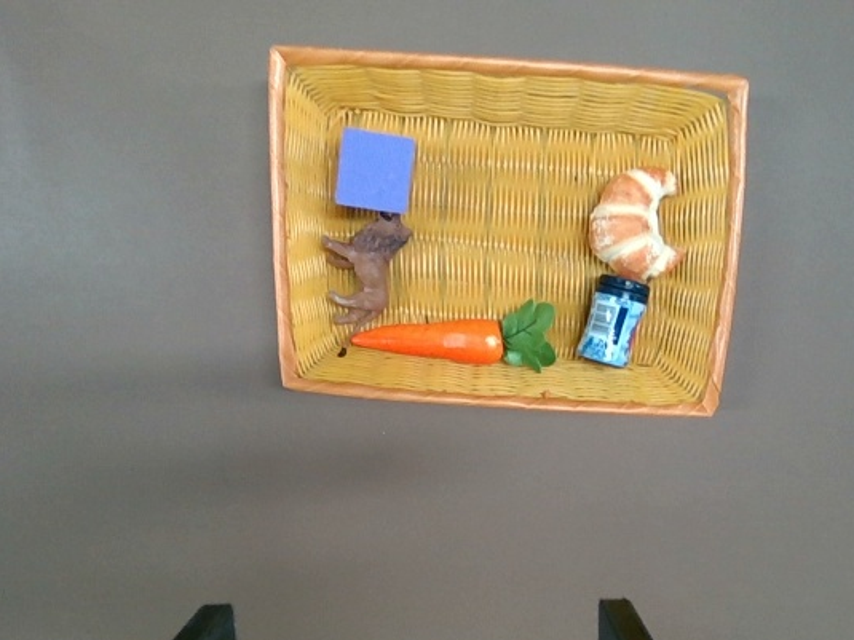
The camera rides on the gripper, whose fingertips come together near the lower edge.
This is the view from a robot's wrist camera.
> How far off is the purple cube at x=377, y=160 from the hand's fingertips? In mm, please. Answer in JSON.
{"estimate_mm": 424}
